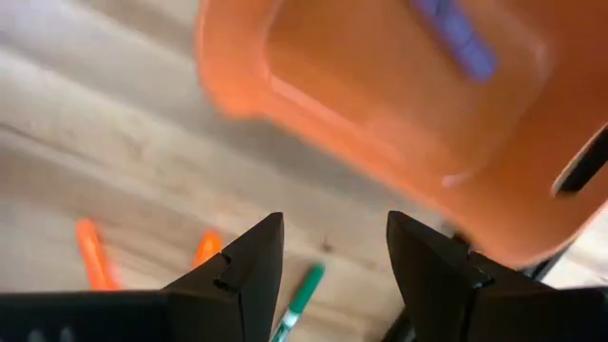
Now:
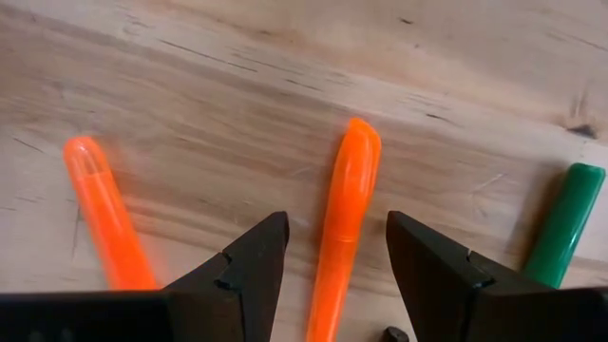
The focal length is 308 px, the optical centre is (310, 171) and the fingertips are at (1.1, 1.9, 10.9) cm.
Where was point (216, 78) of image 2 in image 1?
[150, 203]
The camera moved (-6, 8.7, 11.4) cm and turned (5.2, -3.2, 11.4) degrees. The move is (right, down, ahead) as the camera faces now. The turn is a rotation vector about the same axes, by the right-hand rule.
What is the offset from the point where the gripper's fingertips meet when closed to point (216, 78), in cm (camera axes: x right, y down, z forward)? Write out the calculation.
Same point in image 1: (150, 203)
Lens distortion: small
Corrected for the turn = (150, 203) rotated by (-5.2, 3.2, -11.4) degrees = (181, 259)
Disparity in y = 259 − 78 = 181 px
Pixels from centre = 259 − 171 = 88 px
Depth = (focal length × move down − pixels from centre × move ahead) ÷ disparity = (308 × 8.7 − 88 × 11.4) ÷ 181 = (2679.6 − 1003.2) ÷ 181 = 1676.4 ÷ 181 = 9.3 cm
Right of the camera = (x − centre x) × depth ÷ focal length = (216 − 310) × 9.3 ÷ 308 = -2.8 cm
Down from the camera = (y − centre y) × depth ÷ focal length = (78 − 171) × 9.3 ÷ 308 = -2.8 cm
From the fingertips = (right, down, depth) − fingertips = (-2.8, -2.8, 9.3) − (1.1, 1.9, 10.9) = (-3.9, -4.7, -1.6) cm
Between the fingers? no
